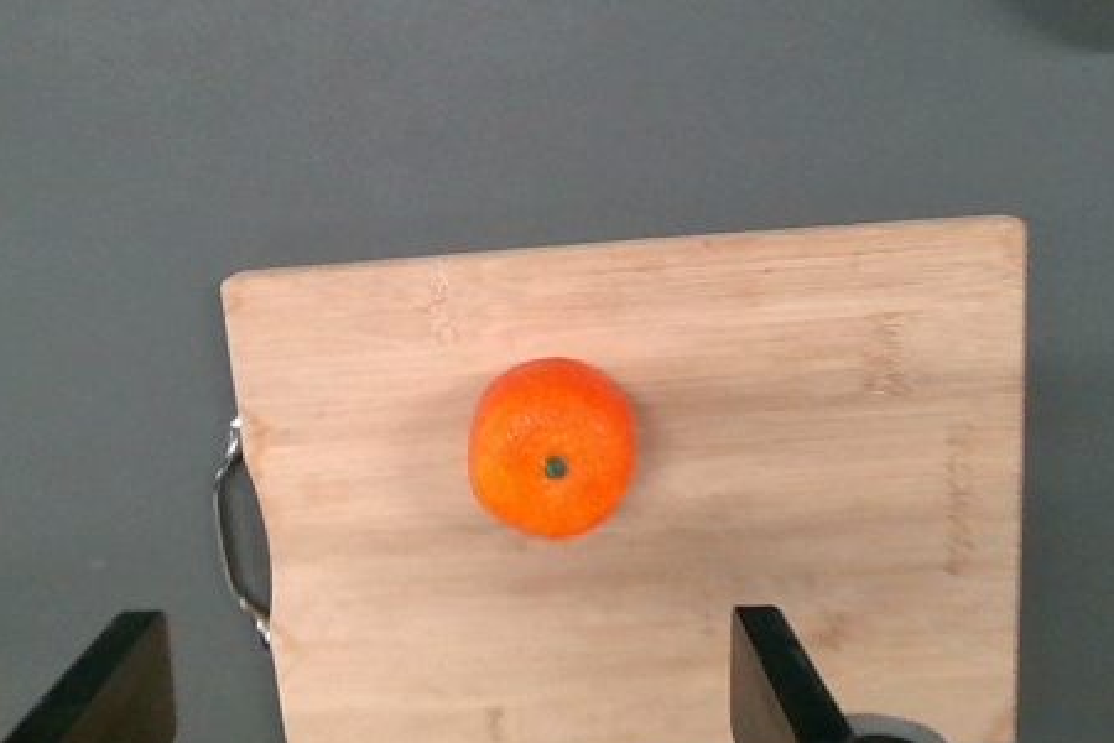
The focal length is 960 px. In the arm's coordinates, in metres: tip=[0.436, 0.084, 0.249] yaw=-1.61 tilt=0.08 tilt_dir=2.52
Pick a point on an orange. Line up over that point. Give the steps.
Orange: at (555, 447)
Spot straight below the gripper: (512, 389)
Offset right in the image ≈ 0.017 m
Offset up in the image ≈ -0.018 m
Image right, in the arm's axes = (cos(yaw), sin(yaw)) = (cos(-1.61), sin(-1.61)) = (-0.039, -0.999)
Image up, in the arm's axes = (-sin(yaw), cos(yaw)) = (0.999, -0.039)
Move = offset right × image right + offset up × image up = 0.017 × (-0.039, -0.999) + (-0.018) × (0.999, -0.039) = (-0.019, -0.016) m
Goal = tip + move = (0.436, 0.084) + (-0.019, -0.016) = (0.417, 0.068) m
Distance to move = √((-0.019)² + (-0.016)²) = 0.025 m
Lined up already (within 0.02 m)? 0.025 ≥ 0.02, so no
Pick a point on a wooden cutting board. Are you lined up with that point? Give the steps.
Wooden cutting board: at (753, 523)
Spot straight below the gripper: (512, 389)
Offset right in the image ≈ 0.101 m
Offset up in the image ≈ -0.071 m
Image right, in the arm's axes = (cos(yaw), sin(yaw)) = (cos(-1.61), sin(-1.61)) = (-0.039, -0.999)
Image up, in the arm's axes = (-sin(yaw), cos(yaw)) = (0.999, -0.039)
Move = offset right × image right + offset up × image up = 0.101 × (-0.039, -0.999) + (-0.071) × (0.999, -0.039) = (-0.075, -0.098) m
Goal = tip + move = (0.436, 0.084) + (-0.075, -0.098) = (0.361, -0.014) m
Distance to move = √((-0.075)² + (-0.098)²) = 0.123 m
Lined up (within 0.02 m)? 0.123 ≥ 0.02, so no
